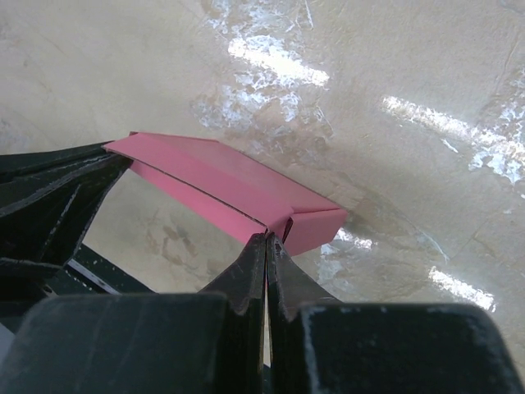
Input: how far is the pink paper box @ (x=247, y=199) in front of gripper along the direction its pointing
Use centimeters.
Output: ~1.8 cm
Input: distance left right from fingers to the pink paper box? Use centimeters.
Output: left: 0.9 cm
